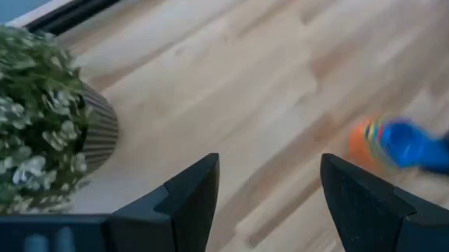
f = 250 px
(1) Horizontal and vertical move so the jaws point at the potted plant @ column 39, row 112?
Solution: The move is 151mm left and 5mm up.
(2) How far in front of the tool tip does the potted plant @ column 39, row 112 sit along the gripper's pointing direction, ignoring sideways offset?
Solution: 61mm along the approach axis.
